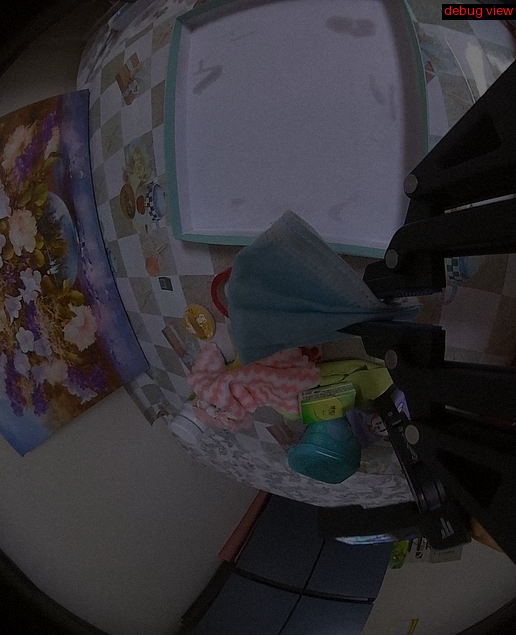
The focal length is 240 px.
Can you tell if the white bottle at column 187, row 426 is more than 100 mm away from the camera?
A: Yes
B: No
A: Yes
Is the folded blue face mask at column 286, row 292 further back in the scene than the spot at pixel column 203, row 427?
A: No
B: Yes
A: No
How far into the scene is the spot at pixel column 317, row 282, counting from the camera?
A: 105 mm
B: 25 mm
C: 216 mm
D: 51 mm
A: 105 mm
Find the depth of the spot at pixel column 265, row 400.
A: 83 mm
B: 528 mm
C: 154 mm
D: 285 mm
D: 285 mm
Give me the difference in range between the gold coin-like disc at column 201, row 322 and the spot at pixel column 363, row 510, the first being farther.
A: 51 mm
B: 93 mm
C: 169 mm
C: 169 mm
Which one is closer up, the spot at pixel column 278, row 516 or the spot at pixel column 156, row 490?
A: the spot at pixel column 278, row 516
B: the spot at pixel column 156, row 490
B: the spot at pixel column 156, row 490
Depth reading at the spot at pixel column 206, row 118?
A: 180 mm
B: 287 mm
A: 180 mm
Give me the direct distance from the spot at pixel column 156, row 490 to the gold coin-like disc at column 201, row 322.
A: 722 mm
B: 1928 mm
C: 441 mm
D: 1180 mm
A: 722 mm
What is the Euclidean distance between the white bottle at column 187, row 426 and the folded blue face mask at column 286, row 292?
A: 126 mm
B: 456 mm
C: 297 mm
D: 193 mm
C: 297 mm
